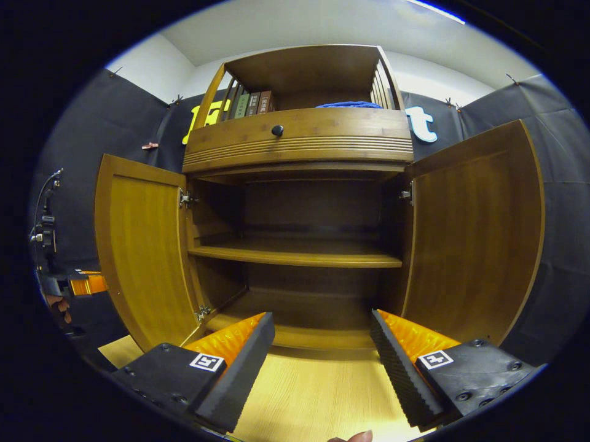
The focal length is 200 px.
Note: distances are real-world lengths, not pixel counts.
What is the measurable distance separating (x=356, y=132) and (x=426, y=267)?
329 millimetres

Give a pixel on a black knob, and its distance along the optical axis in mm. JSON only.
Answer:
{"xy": [277, 129], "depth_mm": 373}

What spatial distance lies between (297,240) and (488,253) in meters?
0.57

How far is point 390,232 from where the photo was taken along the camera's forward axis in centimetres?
50.5

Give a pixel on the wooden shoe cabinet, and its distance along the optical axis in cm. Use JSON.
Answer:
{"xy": [300, 147], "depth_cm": 38.1}

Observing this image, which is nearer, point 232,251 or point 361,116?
point 361,116

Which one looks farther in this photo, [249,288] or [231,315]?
[249,288]

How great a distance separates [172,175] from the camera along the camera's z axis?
39.2cm

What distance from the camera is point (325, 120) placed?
0.37 m

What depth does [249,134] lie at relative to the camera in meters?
0.41

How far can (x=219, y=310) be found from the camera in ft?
1.90

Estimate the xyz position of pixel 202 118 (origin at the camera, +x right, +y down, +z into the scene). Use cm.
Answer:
(-28.1, -33.7, 45.8)

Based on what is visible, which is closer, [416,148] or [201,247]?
[201,247]

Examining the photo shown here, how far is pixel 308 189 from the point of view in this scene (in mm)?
730

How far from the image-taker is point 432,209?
264 mm

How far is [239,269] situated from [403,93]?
4.786 ft

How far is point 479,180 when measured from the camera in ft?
0.48

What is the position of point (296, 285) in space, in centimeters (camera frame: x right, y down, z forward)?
(0.1, 30.4, 77.7)

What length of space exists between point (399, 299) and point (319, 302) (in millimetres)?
399

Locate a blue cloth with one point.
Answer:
[352,105]
